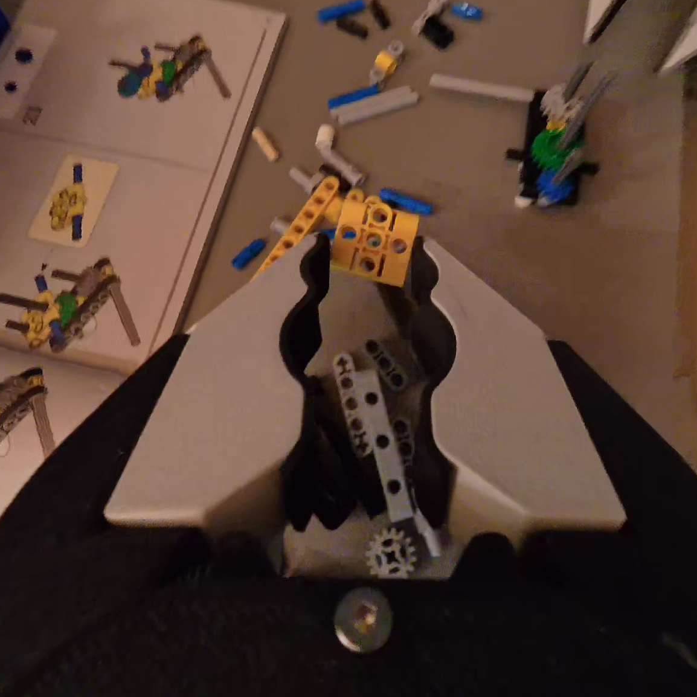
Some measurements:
Which object has the greater depth, point column 406, row 440 or point column 95, row 14?
=> Point column 95, row 14
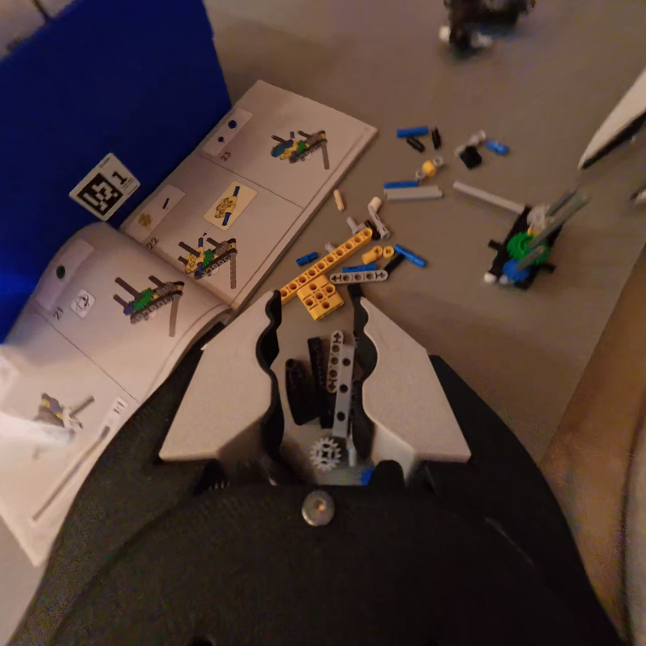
Which object has the greater depth, point column 240, row 415 or point column 101, row 191?
=> Point column 101, row 191
